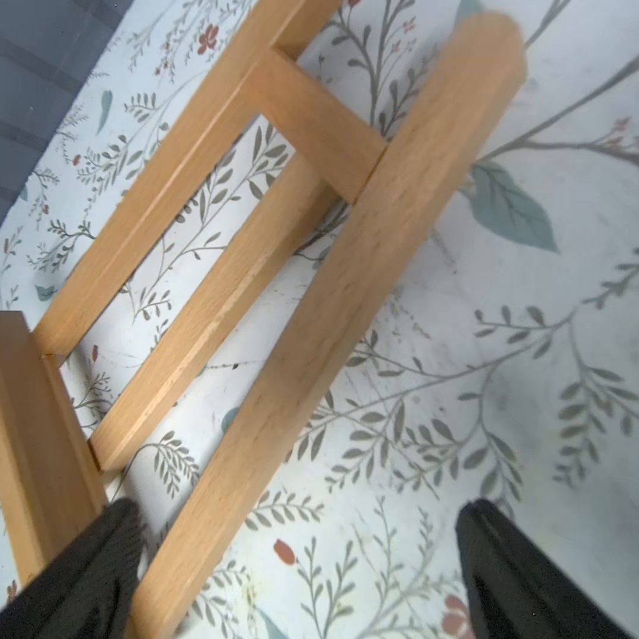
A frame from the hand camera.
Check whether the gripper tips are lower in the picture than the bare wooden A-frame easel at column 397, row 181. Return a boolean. true
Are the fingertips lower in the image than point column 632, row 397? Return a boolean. true
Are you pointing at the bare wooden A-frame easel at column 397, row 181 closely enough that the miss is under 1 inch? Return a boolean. false
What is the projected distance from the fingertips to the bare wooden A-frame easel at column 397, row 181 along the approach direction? 4.4 centimeters
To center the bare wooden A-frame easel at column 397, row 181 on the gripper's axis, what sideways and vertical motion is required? right by 2.3 centimeters, then up by 6.5 centimeters
